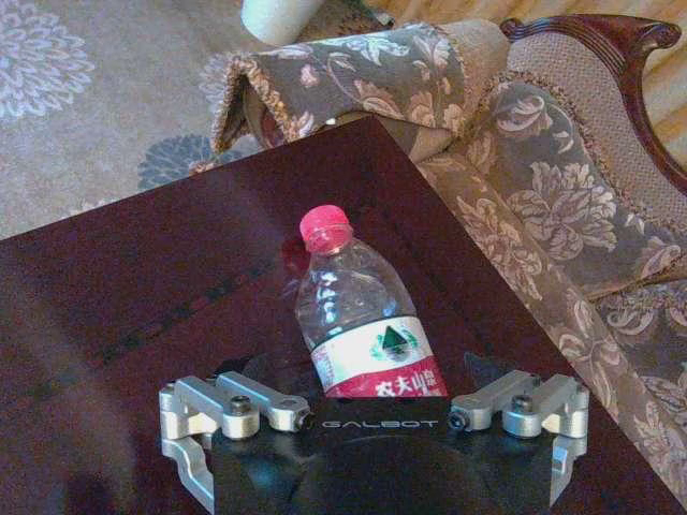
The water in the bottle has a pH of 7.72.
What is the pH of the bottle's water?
pH 7.72
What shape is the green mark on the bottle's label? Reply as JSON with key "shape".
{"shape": "triangle"}
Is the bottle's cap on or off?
The cap is on the bottle.
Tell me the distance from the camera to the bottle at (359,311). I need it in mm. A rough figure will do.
229 mm.
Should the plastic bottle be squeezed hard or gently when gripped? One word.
Gently
